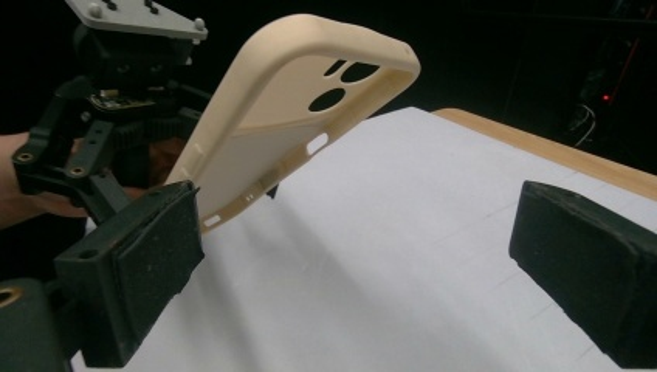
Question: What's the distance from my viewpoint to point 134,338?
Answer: 0.066 metres.

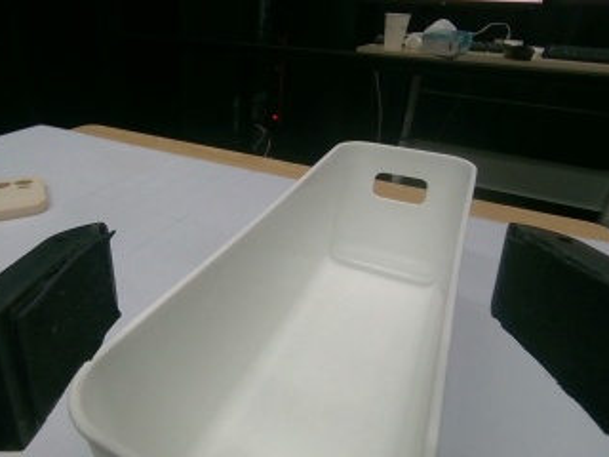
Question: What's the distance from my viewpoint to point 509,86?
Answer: 1.644 metres.

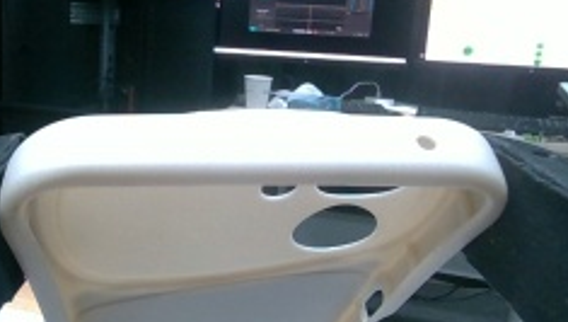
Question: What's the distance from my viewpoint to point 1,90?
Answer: 1.389 metres.

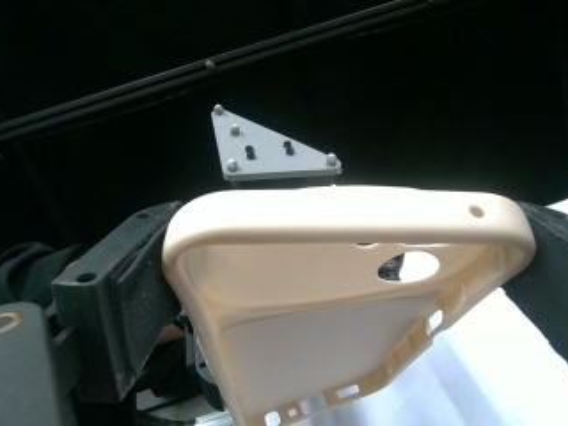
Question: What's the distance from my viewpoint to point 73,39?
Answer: 0.970 metres.

